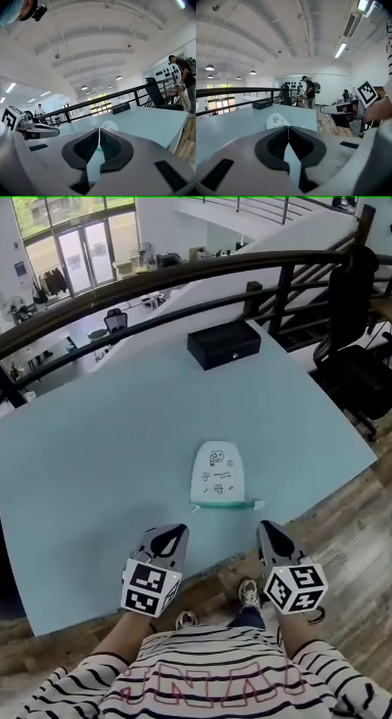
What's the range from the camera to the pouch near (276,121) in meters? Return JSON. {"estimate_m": 0.31}
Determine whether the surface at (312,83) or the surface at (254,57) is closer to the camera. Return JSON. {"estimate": "surface at (312,83)"}
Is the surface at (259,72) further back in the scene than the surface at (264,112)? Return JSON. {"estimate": true}
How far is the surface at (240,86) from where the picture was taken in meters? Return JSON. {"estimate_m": 4.43}
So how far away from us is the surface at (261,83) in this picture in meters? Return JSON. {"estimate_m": 5.01}
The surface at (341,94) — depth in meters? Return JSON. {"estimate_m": 3.50}
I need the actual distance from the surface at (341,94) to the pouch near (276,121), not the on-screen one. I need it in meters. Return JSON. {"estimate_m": 4.70}
